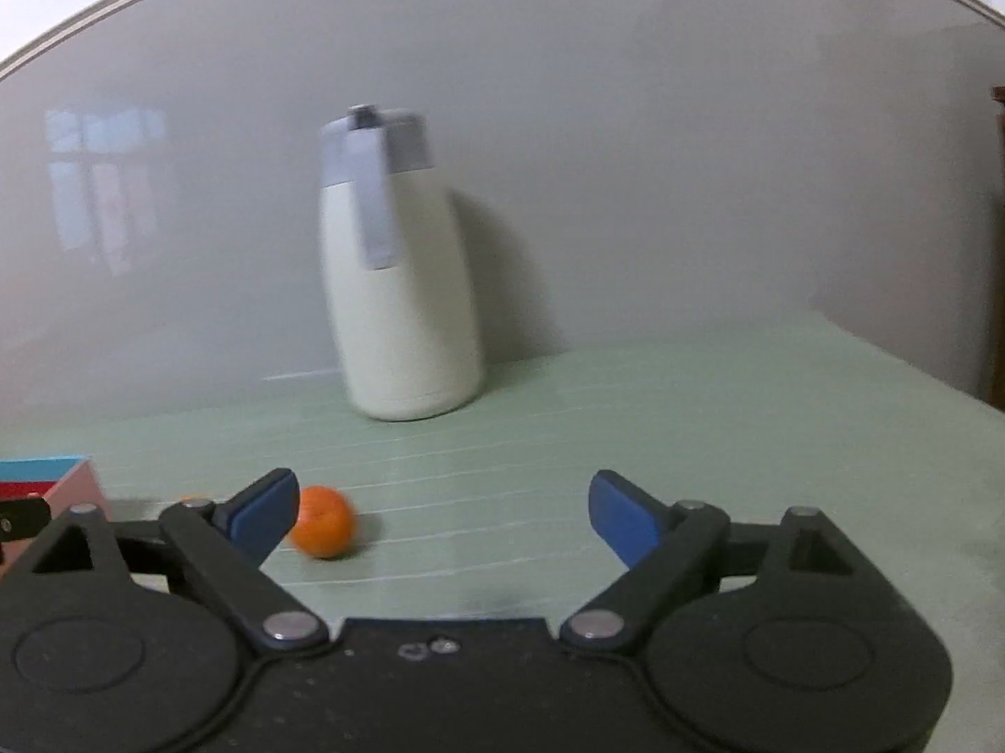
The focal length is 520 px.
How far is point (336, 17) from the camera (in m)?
0.468
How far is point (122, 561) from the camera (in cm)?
6.6
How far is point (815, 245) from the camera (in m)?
0.529
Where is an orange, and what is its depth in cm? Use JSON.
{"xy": [324, 526], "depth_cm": 27.3}
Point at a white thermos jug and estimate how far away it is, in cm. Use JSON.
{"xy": [409, 362], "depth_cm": 43.5}
